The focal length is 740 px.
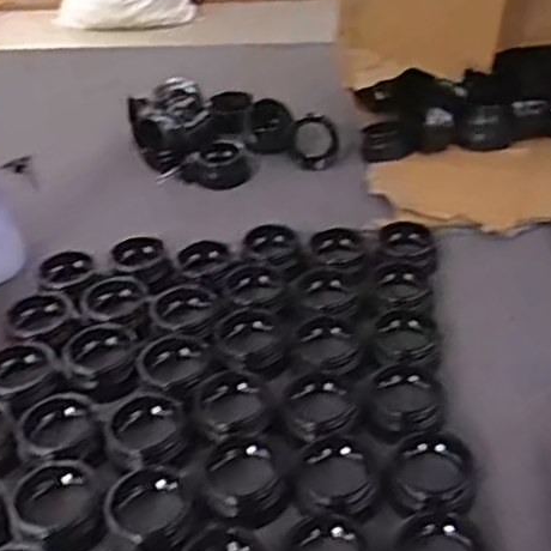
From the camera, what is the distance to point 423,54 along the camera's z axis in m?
0.860

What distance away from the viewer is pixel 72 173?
39.03 inches

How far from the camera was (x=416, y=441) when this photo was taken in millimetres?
556

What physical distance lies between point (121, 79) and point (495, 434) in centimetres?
108.4

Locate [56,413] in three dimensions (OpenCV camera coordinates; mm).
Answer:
(-175, 112, 621)

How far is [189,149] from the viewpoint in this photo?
965mm

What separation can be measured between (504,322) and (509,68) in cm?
44.4

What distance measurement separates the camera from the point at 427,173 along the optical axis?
0.964 metres

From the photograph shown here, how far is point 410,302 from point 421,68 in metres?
0.313

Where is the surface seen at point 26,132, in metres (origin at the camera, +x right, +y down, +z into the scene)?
(-0.458, -0.267, 1.441)

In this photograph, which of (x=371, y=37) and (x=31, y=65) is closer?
(x=371, y=37)

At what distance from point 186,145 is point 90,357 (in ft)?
1.224

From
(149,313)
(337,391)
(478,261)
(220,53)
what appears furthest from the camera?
(220,53)

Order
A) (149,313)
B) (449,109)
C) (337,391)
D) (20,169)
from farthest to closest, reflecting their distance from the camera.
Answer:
1. (20,169)
2. (449,109)
3. (149,313)
4. (337,391)

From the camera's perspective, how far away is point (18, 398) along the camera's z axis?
2.163ft

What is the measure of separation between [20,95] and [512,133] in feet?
3.082

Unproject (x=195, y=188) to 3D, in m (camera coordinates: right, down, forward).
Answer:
(-0.101, -0.113, 0.983)

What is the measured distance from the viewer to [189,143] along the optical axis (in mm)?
969

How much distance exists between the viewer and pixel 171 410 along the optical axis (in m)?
0.617

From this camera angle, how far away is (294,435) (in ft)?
1.954

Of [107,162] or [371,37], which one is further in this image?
[107,162]

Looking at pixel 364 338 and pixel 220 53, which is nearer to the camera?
pixel 364 338

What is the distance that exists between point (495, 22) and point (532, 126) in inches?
10.21
